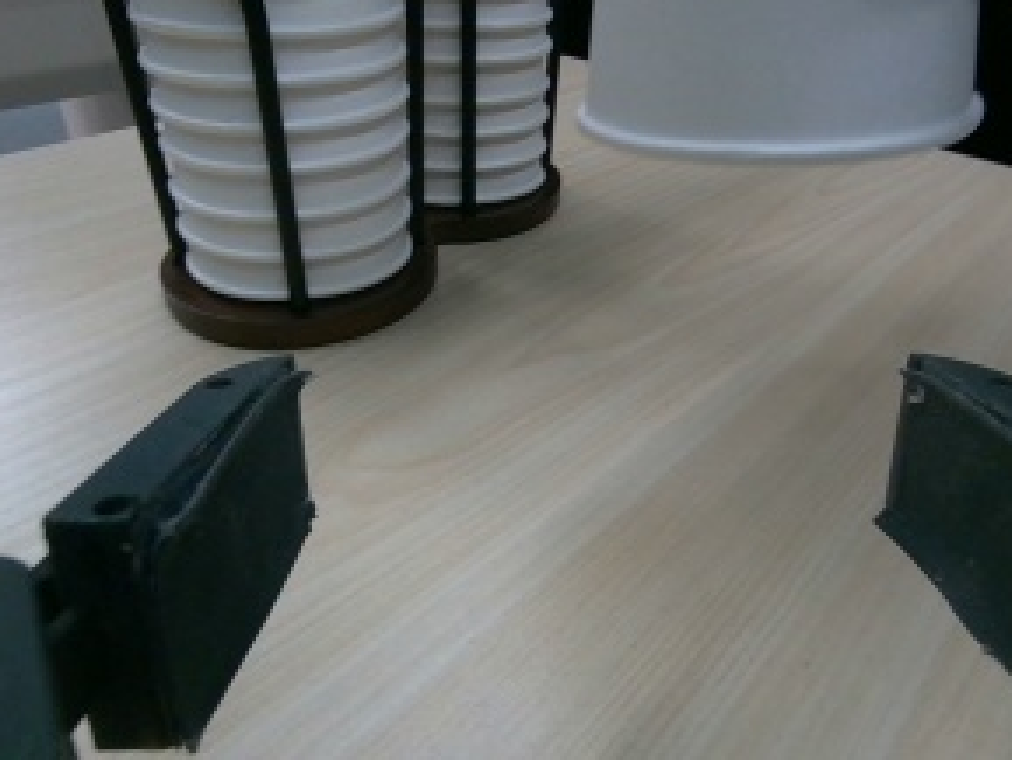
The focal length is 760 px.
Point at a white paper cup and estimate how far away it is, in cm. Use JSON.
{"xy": [782, 50], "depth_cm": 13.2}
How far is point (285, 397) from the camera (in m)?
0.092
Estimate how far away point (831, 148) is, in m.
0.136
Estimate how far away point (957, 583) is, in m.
0.086
